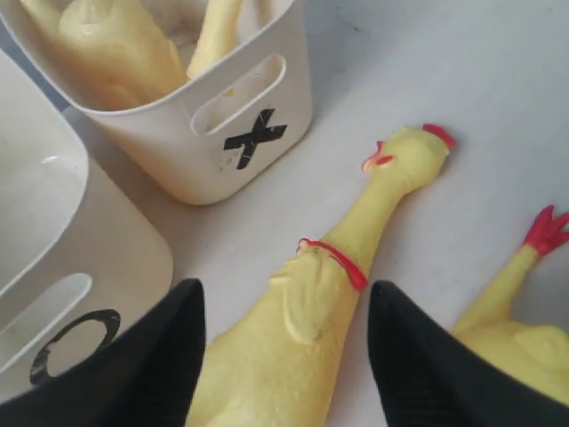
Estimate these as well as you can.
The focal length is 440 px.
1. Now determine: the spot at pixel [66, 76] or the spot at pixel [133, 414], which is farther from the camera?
The spot at pixel [66, 76]
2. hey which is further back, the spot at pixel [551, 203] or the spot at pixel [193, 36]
The spot at pixel [193, 36]
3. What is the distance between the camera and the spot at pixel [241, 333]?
0.238 metres
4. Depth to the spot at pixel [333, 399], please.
0.290 metres
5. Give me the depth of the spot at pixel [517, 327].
0.232 metres
